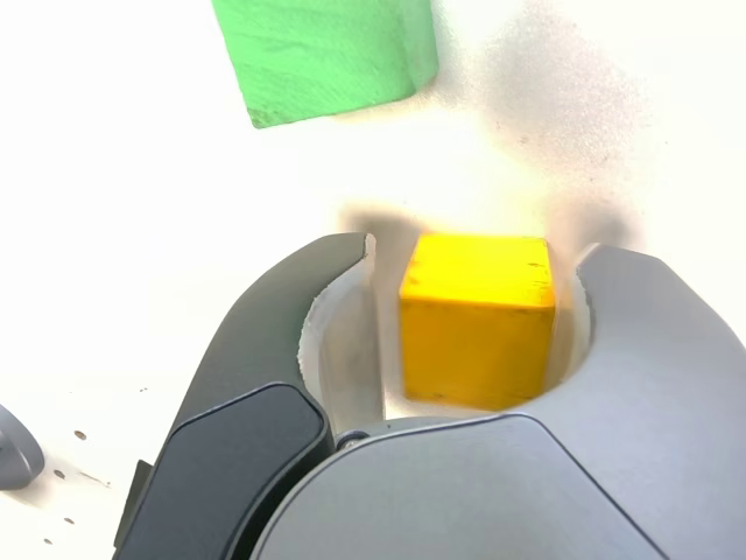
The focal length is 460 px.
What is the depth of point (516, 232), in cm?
14.8
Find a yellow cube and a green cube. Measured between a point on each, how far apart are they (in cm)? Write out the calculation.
Yellow cube: pixel (474, 333), depth ≈ 11.6 cm
Green cube: pixel (326, 54), depth ≈ 9.6 cm
Offset in the image plane ≈ 7.1 cm
Depth offset = 11.6 - 9.6 = 2.0 cm
Straight-line distance = √(offset in the image plane² + depth offset²) = √(7.1² + 2.0²) = 7.4 cm
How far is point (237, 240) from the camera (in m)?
0.178
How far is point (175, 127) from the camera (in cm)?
16.0
